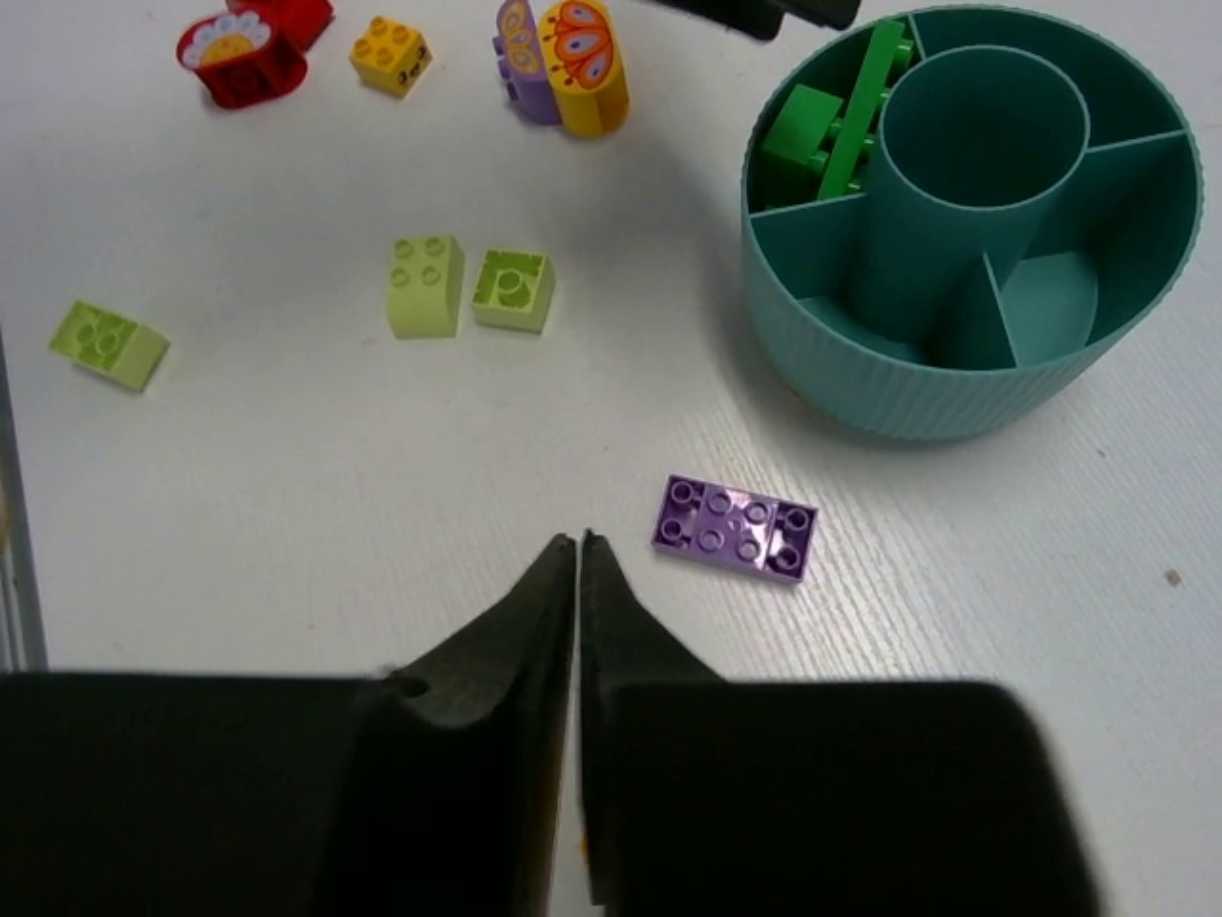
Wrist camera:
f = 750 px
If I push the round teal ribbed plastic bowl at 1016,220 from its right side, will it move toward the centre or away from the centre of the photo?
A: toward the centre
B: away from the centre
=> A
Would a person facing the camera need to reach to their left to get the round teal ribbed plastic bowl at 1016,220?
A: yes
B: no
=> A
